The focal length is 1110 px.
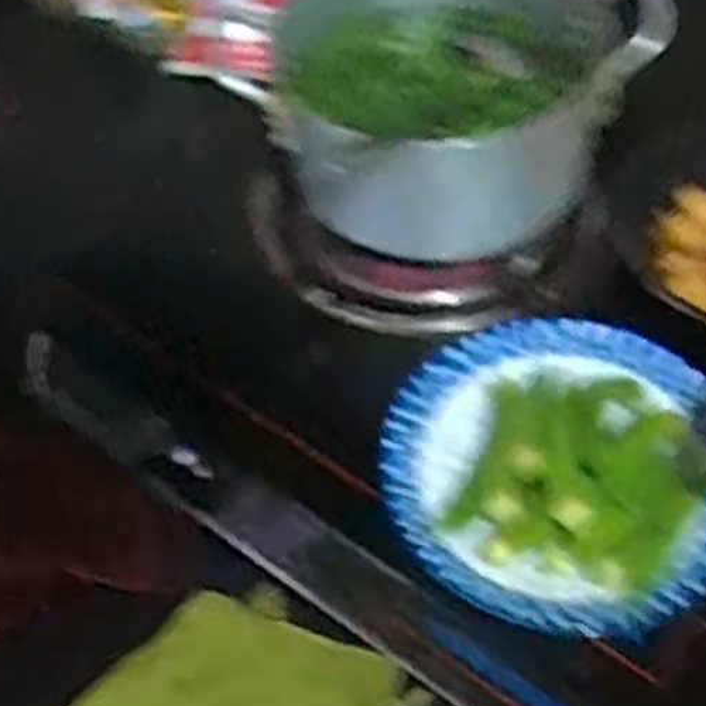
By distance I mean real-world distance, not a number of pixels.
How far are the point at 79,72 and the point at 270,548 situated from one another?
1.646ft

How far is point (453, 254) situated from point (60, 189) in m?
0.433

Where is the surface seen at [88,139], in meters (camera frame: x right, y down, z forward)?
(-0.214, -0.173, 0.921)

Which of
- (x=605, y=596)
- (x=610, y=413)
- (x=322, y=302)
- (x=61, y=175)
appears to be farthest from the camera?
(x=61, y=175)

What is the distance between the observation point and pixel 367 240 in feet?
1.965

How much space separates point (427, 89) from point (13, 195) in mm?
432

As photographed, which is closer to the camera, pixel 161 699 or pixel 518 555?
pixel 518 555

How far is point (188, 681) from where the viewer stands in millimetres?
572

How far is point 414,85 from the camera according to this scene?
0.623m

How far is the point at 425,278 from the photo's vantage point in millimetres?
652

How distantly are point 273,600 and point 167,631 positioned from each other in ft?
0.191

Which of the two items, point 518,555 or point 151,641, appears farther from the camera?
point 151,641

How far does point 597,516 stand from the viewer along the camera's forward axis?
0.499 metres

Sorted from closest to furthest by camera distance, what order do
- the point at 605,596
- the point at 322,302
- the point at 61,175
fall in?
1. the point at 605,596
2. the point at 322,302
3. the point at 61,175

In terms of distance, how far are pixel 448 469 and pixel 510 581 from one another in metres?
0.064

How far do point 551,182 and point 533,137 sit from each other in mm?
45

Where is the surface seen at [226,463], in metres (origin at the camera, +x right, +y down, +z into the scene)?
(-0.070, 0.061, 0.616)

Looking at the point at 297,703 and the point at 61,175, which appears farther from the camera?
the point at 61,175

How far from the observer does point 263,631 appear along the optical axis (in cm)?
59.1

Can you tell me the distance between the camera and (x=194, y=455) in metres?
0.623

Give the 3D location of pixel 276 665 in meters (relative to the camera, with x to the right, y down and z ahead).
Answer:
(-0.040, 0.163, 0.575)

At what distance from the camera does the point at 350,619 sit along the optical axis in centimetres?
58.3

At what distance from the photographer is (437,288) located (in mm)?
650
